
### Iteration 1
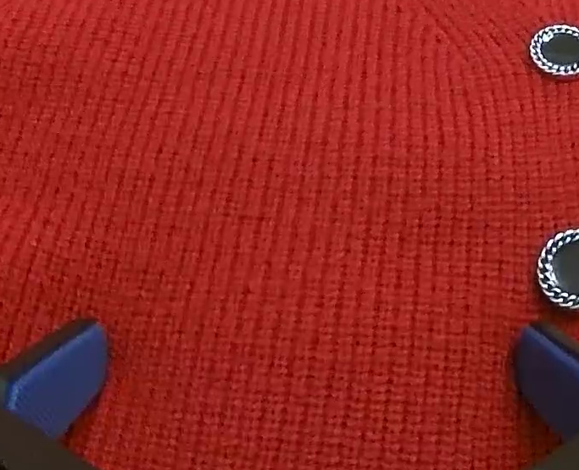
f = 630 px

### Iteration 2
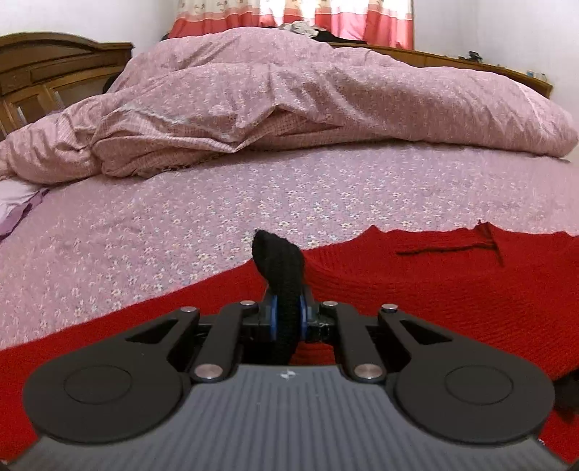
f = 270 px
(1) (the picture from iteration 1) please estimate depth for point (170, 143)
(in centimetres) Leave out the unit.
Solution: 16.8
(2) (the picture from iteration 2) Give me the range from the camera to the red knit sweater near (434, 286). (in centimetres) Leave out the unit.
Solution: 19.5
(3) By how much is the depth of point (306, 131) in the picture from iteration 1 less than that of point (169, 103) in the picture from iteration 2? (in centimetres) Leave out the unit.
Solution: 27.3
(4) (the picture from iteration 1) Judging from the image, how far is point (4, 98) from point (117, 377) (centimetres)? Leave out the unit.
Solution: 9.1
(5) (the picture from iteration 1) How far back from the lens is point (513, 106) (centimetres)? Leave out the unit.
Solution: 17.4
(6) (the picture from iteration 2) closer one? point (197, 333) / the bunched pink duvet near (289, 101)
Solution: point (197, 333)
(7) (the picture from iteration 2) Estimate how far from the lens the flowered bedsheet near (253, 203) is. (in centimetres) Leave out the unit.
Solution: 35.2
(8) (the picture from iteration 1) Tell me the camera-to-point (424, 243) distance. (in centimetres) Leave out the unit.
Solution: 15.3
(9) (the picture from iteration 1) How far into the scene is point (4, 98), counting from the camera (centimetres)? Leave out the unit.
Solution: 17.2
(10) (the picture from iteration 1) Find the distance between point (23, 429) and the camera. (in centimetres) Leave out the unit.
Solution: 7.8
